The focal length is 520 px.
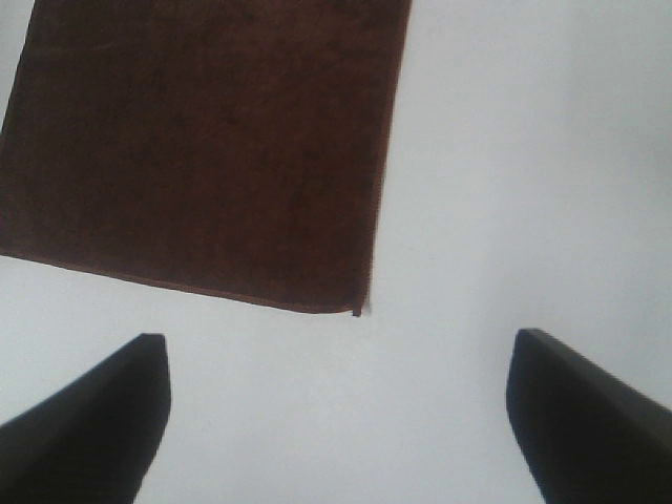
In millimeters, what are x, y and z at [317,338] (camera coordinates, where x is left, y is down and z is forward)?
(13, 70, 353)

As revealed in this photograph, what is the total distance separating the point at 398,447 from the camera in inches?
12.97

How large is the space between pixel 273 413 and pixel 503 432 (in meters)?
0.147

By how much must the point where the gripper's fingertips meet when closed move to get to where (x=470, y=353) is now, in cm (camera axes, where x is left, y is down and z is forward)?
(-8.3, 4.3, 20.6)

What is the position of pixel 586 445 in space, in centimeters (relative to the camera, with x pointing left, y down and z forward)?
(-4.2, 3.6, 8.9)

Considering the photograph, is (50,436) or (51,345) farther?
(51,345)

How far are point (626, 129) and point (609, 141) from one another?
0.039 feet

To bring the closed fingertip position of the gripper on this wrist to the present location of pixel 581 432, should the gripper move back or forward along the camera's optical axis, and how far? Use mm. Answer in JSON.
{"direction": "back", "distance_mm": 30}

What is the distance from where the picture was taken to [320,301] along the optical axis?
1.169 ft

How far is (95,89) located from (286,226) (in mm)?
201

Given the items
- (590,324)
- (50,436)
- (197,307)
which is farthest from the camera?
(197,307)

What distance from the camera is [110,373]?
9.6 centimetres

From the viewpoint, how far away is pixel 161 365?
0.382ft

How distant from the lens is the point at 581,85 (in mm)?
335

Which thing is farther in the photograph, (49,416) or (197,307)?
(197,307)

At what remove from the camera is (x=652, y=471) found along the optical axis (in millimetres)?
71

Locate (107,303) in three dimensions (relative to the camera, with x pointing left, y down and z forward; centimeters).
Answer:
(17.2, 5.3, 39.9)

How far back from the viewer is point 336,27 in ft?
1.232

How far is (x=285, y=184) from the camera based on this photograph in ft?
1.232

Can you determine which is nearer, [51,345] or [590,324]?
[590,324]

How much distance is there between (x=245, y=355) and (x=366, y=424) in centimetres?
9.5

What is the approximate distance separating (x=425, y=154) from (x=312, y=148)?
3.17 inches

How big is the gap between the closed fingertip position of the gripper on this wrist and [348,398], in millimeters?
234

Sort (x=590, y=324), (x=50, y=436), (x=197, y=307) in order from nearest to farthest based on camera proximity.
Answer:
(x=50, y=436)
(x=590, y=324)
(x=197, y=307)

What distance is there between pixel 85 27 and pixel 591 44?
386 millimetres

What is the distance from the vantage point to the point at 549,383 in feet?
0.331

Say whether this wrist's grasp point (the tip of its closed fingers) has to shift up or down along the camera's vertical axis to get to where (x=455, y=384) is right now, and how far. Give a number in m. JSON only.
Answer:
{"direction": "down", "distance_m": 0.062}
